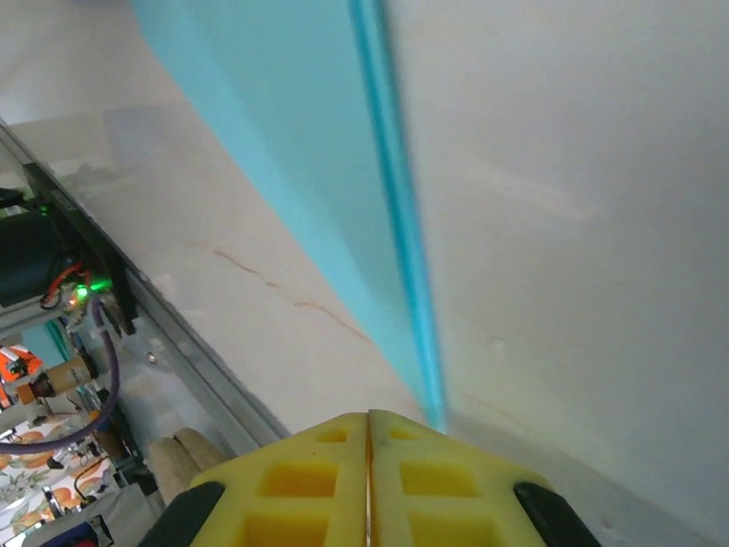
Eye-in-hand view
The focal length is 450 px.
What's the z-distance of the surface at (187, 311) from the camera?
22 centimetres or so.
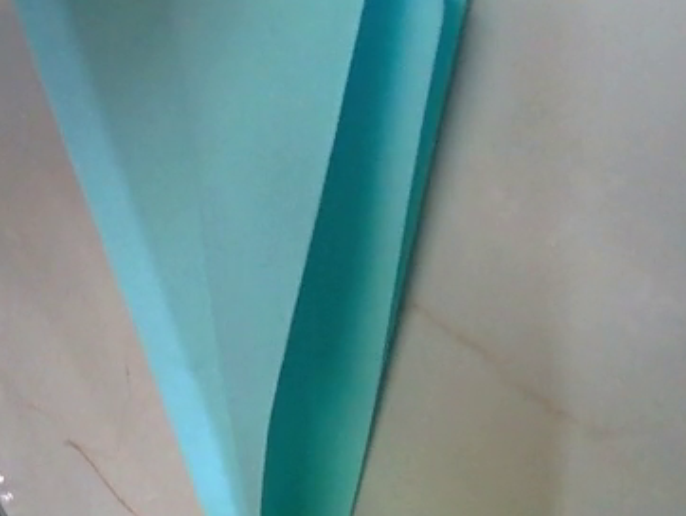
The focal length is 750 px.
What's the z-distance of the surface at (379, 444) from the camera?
8 centimetres or so.
